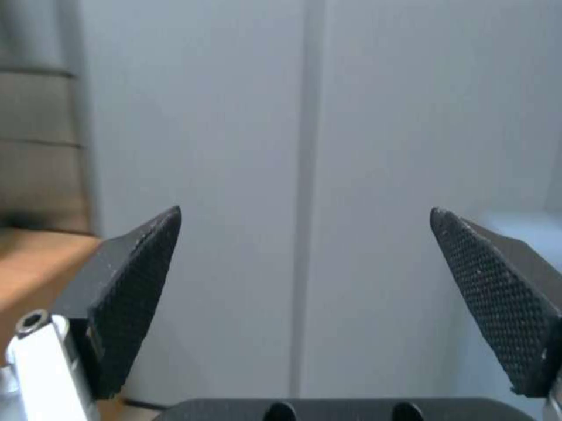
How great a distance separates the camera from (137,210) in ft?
2.407

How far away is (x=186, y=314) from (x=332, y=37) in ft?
2.112

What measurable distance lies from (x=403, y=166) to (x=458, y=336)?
0.327 metres

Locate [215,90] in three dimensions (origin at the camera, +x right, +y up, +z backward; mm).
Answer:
(-145, 201, -638)

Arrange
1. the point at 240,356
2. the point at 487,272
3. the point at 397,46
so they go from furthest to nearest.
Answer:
the point at 240,356, the point at 397,46, the point at 487,272

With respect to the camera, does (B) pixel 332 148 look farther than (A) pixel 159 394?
No

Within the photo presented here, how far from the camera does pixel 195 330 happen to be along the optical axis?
80.4cm

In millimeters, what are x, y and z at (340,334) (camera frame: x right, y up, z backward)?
(152, -235, -713)

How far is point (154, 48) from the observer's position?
647 millimetres

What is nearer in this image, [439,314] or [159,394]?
[439,314]

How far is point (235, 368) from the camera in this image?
814 mm

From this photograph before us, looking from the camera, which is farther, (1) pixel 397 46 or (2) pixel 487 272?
(1) pixel 397 46

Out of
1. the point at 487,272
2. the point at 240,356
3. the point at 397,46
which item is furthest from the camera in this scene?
the point at 240,356

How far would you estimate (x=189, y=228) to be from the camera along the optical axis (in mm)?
735

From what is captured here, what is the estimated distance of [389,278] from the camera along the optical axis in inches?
25.50

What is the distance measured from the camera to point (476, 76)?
20.35 inches

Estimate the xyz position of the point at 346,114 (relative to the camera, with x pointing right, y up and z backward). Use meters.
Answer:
(0.137, 0.147, -0.585)

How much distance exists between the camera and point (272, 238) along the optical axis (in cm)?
69.2

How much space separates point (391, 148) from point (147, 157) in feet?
1.885

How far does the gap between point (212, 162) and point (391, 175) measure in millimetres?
405

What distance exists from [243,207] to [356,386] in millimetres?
456

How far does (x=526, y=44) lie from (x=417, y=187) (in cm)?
25.1

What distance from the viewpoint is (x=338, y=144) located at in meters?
0.603
